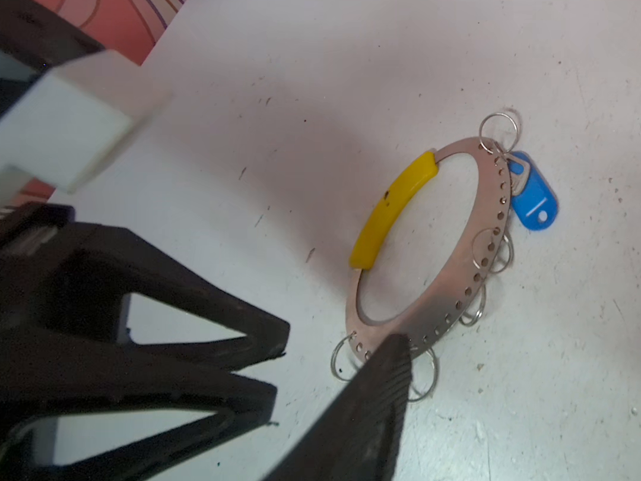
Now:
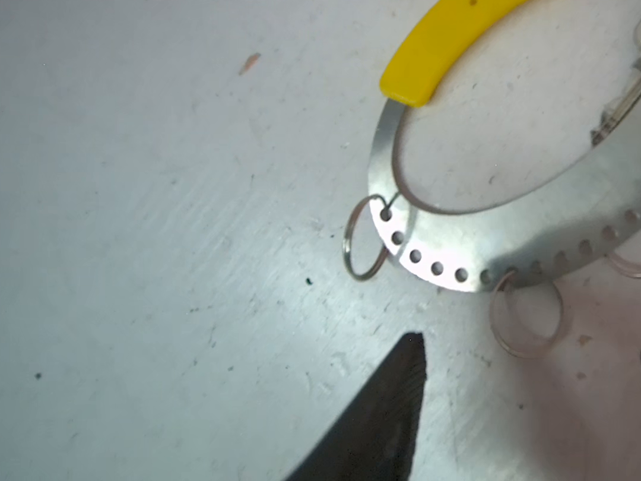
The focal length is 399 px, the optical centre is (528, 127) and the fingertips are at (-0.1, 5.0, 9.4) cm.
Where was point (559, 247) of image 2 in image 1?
[435, 324]
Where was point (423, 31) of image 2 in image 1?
[367, 228]
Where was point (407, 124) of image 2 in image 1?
[363, 281]
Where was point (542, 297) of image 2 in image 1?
[425, 358]
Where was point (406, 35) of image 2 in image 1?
[360, 233]
